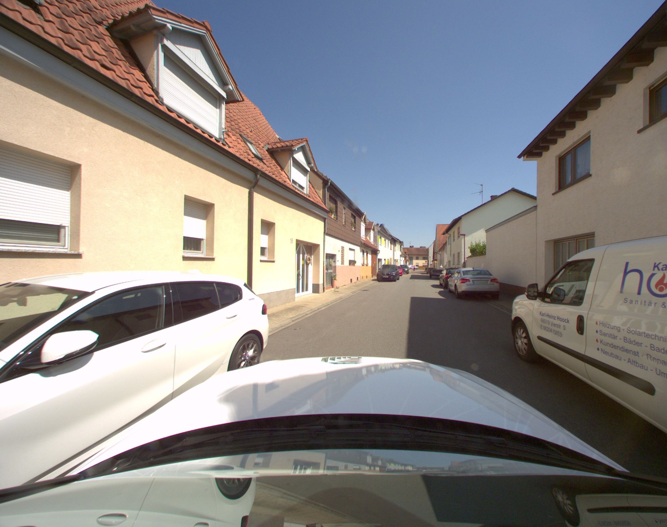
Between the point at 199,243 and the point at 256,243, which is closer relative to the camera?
the point at 199,243

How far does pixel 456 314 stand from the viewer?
25.5 ft

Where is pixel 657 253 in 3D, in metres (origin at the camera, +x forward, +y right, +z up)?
(1.99, 2.54, 0.07)

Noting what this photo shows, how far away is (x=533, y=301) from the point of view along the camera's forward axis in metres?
3.73

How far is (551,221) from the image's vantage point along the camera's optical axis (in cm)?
888

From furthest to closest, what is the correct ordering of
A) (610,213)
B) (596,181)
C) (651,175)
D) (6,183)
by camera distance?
(596,181) → (610,213) → (651,175) → (6,183)

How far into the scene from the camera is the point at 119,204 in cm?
413

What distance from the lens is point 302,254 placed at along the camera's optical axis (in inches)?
462

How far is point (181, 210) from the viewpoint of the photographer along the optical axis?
520cm

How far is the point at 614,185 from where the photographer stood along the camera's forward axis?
609 centimetres

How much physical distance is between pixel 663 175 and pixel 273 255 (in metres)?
9.56

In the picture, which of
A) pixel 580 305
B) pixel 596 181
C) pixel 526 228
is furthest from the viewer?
pixel 526 228

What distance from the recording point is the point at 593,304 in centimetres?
252

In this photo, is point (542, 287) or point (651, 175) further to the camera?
point (651, 175)

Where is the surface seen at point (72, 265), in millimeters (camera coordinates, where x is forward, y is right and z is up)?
(3584, -3813, -52)

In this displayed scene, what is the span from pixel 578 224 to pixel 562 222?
2.76ft

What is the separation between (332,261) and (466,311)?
28.7ft

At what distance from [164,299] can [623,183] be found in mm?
9283

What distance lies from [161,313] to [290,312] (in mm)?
5509

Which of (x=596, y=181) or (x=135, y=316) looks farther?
(x=596, y=181)

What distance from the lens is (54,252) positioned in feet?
11.1

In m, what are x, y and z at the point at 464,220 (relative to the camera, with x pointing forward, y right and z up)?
(25.16, 12.75, 4.13)

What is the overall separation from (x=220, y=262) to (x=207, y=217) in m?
1.15
